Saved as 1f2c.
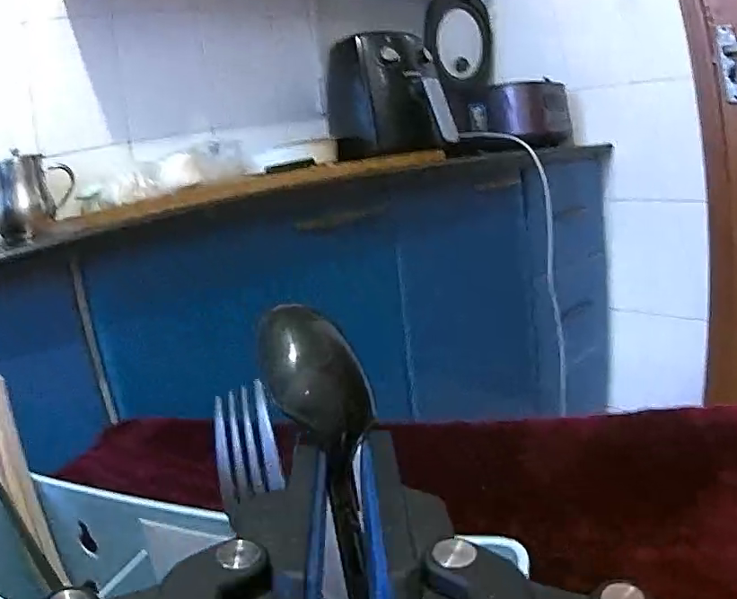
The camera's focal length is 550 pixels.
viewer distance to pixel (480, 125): 1.25 m
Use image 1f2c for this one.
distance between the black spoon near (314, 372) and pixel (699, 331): 1.40 m
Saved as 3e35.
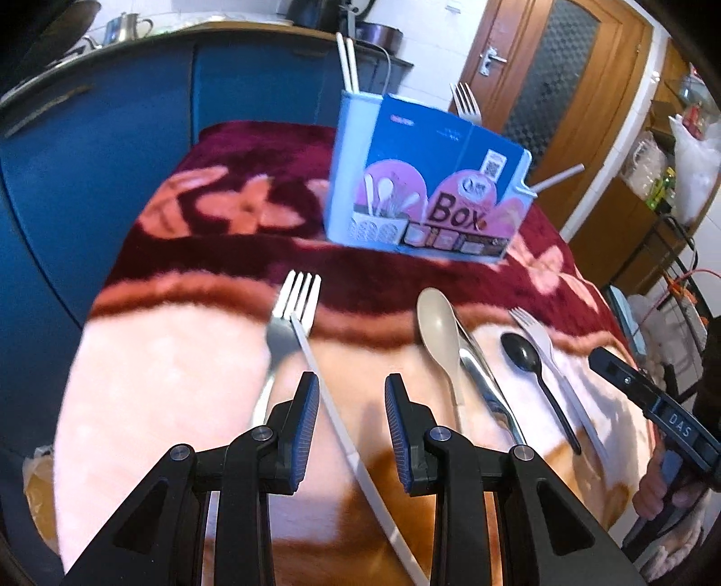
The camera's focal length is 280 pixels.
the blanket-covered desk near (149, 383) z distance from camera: 0.12 m
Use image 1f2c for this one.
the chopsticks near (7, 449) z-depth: 0.17 m
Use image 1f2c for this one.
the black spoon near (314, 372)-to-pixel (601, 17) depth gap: 1.06 m
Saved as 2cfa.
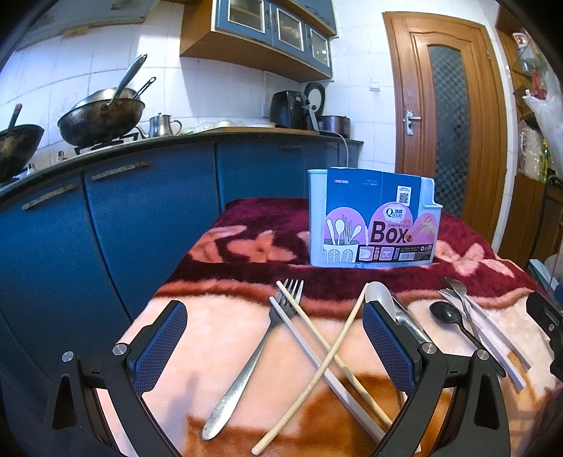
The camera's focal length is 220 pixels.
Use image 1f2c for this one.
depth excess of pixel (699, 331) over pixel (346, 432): 1.10 m
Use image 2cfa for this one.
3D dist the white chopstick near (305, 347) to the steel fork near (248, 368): 0.05 m
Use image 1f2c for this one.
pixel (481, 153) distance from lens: 1.10 m
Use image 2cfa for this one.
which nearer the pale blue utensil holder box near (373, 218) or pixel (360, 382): pixel (360, 382)
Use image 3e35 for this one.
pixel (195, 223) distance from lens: 0.21 m
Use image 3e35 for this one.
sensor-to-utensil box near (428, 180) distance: 0.18 m
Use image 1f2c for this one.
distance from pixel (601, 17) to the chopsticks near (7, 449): 1.47 m
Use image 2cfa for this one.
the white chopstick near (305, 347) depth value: 0.15 m
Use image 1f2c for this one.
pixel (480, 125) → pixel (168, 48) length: 0.74 m
